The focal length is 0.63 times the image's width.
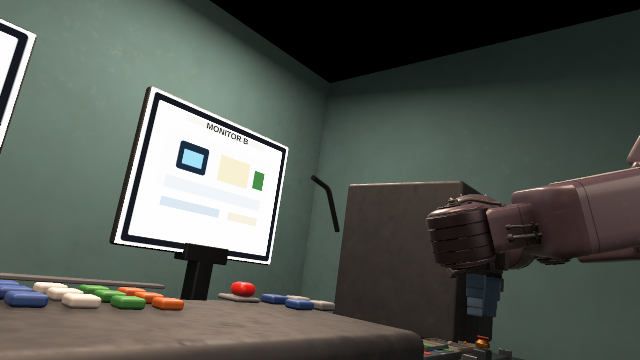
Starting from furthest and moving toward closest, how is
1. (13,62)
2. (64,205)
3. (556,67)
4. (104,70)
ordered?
(556,67)
(104,70)
(64,205)
(13,62)

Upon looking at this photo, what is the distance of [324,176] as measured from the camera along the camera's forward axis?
13.705ft

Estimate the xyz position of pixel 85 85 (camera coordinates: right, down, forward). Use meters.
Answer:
(-1.465, -0.591, 2.576)

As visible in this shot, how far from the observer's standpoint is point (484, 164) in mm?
3162

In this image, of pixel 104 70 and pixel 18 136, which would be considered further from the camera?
pixel 104 70

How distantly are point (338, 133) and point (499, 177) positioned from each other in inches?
66.10

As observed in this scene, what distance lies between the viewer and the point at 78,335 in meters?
0.445

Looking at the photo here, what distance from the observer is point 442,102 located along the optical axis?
3530 millimetres

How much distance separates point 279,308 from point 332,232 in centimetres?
293.4

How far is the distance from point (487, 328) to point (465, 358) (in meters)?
0.704

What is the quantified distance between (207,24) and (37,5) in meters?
1.184

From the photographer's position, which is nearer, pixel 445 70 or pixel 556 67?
pixel 556 67

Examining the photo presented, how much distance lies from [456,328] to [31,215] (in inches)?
91.13

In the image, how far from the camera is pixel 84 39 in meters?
2.581

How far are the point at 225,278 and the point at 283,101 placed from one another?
1.699m

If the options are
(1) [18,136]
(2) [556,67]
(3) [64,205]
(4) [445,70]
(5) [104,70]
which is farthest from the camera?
(4) [445,70]

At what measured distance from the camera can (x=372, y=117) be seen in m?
3.975

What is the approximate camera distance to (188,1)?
3161mm

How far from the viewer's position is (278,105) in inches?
151.96

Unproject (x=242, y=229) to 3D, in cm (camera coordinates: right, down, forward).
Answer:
(-30.2, 19.3, 160.4)

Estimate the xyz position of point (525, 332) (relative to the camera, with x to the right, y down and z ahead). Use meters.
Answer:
(1.349, 1.001, 2.706)

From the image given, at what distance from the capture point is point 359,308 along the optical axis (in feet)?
5.369

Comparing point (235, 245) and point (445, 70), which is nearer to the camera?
point (235, 245)
